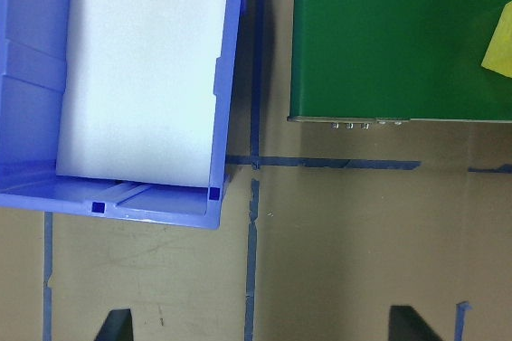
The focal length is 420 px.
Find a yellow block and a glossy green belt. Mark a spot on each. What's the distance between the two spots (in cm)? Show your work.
Yellow block: at (497, 61), depth ≈ 38.3 cm
Glossy green belt: at (392, 33), depth ≈ 38.9 cm
Gap in the image plane ≈ 9.9 cm
Depth gap = 38.9 - 38.3 = 0.6 cm
Total distance = sqrt(gap in the image plane^2 + depth gap^2) = sqrt(9.9^2 + 0.6^2) = 9.9 cm
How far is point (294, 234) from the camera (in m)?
0.48
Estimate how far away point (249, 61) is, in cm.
46.6
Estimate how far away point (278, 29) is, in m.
0.46
